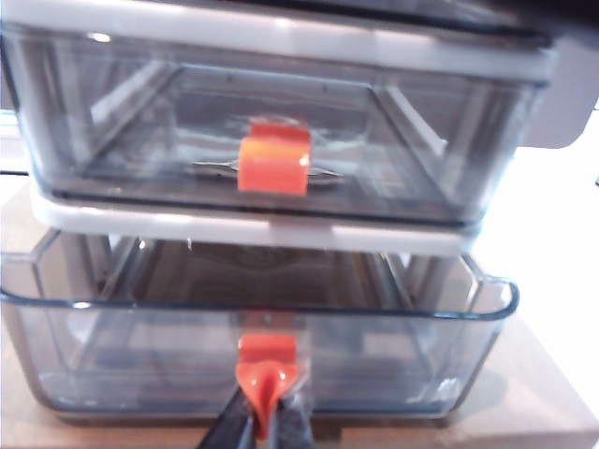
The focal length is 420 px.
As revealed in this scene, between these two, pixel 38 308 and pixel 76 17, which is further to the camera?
pixel 38 308

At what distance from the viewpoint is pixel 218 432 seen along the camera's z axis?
0.08 metres

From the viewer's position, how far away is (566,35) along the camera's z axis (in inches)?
3.25

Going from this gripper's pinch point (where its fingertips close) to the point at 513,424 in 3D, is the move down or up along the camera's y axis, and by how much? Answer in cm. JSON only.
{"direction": "down", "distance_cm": 2.7}

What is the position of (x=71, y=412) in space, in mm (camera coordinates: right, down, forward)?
(-66, 53, 120)

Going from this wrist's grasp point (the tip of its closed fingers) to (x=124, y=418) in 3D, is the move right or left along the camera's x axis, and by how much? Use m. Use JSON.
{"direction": "left", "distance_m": 0.043}

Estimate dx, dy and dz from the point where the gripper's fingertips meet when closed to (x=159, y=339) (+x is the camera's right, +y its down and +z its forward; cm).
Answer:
(-2.8, -0.9, 1.3)

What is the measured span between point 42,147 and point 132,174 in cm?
1.9

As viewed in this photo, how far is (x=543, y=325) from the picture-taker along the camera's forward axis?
324mm

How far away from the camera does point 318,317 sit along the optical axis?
10.9cm

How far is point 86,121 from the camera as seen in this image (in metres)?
0.09

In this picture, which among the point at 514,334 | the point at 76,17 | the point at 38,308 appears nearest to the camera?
the point at 76,17

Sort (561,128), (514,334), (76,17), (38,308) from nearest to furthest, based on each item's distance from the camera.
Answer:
(76,17) → (38,308) → (514,334) → (561,128)

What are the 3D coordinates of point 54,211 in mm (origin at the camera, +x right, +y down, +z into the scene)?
(-59, -3, 101)

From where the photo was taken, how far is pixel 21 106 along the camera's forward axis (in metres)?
0.09

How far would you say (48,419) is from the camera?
0.396 feet

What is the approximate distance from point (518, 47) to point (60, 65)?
0.308 ft

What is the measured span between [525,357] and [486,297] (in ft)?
0.23

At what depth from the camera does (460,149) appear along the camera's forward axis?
4.00 inches

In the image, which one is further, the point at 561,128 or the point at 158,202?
the point at 561,128

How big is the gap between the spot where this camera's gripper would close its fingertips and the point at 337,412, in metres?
0.04

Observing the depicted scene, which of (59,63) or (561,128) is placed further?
(561,128)

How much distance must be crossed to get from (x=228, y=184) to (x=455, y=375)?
0.09 m

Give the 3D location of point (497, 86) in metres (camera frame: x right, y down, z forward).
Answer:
(0.041, -0.030, 0.092)

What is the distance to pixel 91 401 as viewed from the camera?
0.12m

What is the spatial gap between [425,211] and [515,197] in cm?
48.4

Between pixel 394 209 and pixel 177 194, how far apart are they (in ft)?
0.18
